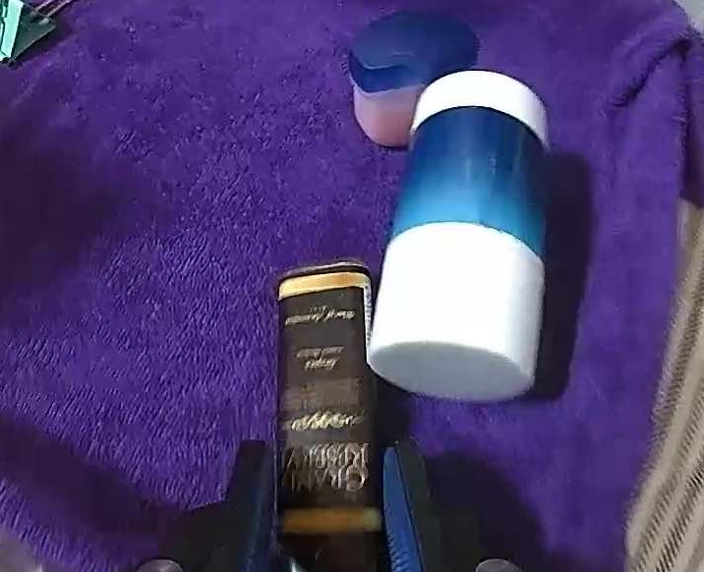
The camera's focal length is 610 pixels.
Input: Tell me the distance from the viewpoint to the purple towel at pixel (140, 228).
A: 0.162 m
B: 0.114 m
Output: A
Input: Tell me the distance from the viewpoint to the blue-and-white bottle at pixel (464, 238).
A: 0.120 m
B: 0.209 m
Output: A
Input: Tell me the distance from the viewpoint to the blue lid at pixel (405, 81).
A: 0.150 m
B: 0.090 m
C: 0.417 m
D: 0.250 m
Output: A
